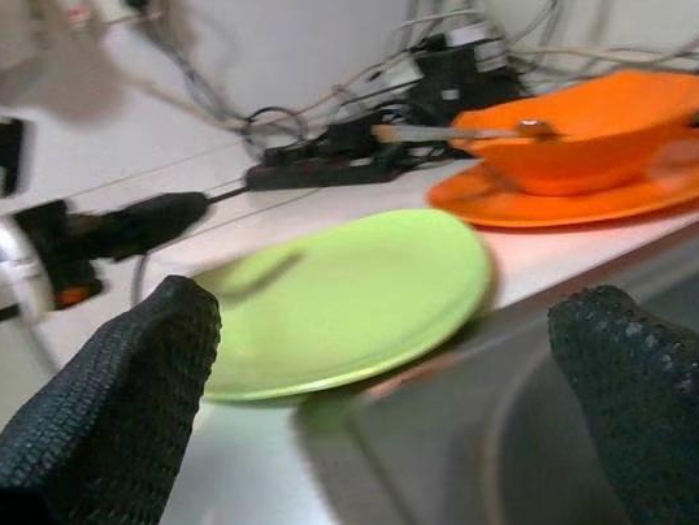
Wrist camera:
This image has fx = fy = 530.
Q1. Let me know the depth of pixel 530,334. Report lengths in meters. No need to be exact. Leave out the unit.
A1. 0.24

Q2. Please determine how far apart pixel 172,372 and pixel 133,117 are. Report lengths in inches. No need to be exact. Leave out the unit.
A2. 29

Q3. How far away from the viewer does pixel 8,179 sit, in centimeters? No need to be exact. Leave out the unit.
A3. 28

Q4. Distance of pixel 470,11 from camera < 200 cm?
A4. Yes.

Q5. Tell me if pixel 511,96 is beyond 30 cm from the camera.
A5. Yes.

